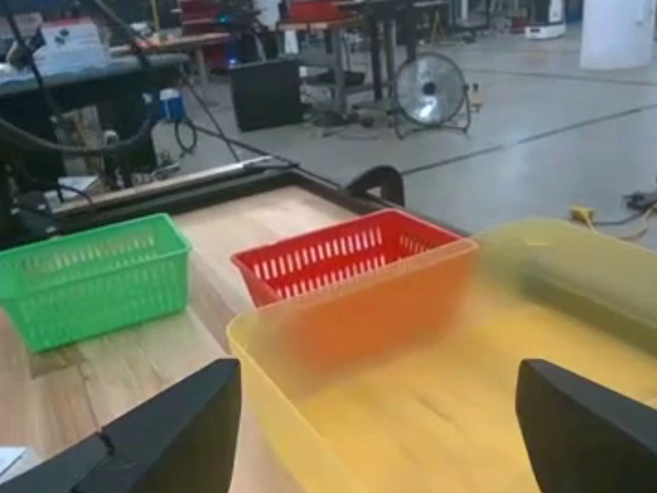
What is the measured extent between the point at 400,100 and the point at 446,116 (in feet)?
1.210

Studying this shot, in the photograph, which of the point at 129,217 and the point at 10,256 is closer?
the point at 10,256

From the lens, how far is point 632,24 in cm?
473.8

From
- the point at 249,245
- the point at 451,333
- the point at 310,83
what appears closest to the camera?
the point at 451,333

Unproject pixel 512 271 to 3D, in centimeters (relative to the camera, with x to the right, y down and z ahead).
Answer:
(13.5, 1.9, 44.0)

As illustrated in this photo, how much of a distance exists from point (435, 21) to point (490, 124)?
3.741ft

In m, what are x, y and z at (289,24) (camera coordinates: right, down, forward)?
(-0.290, -1.651, 4.546)

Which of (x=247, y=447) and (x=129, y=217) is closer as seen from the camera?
(x=247, y=447)

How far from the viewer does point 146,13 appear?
15.194 feet

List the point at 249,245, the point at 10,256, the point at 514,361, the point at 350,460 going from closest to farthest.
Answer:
the point at 350,460 < the point at 514,361 < the point at 10,256 < the point at 249,245

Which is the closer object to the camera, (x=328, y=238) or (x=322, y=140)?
(x=328, y=238)

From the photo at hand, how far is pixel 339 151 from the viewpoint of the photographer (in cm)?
431.5

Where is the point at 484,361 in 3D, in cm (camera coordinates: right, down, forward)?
(10.3, 7.6, 39.1)

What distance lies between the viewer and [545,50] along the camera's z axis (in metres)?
5.227

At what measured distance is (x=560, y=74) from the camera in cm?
529.4

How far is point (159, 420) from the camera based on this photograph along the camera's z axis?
0.077 meters

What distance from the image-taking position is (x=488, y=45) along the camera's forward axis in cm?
523.8

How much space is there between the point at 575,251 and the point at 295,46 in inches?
193.35

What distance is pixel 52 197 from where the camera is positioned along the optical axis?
2.589 ft

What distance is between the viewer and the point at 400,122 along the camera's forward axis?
4.658 meters

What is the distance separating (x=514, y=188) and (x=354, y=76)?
2.292m

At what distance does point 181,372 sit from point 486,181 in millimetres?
3193

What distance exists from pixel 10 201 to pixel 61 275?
0.565ft
